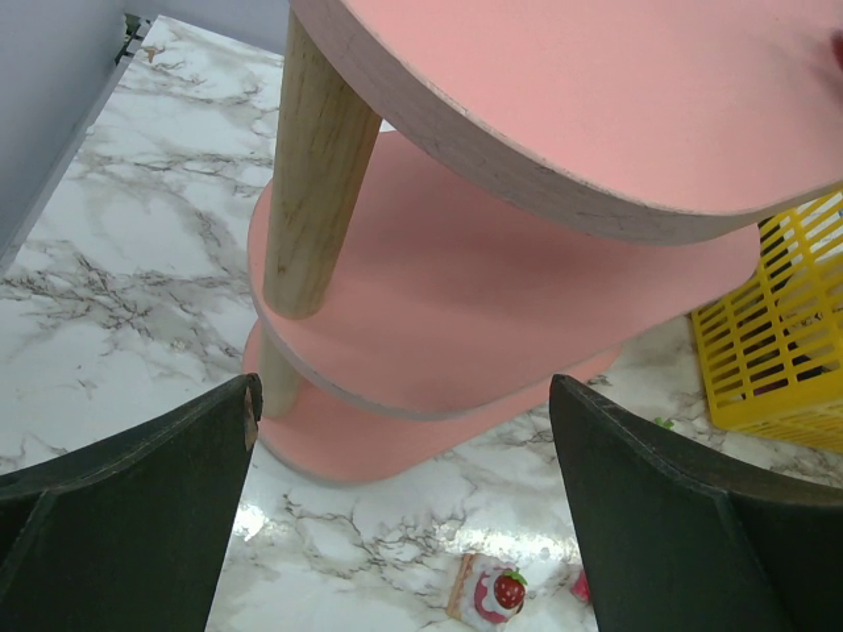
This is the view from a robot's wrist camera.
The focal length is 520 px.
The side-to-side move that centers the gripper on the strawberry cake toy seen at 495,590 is 2 inches to the right.
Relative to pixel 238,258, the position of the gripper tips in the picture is lower.
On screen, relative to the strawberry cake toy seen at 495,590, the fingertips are higher.
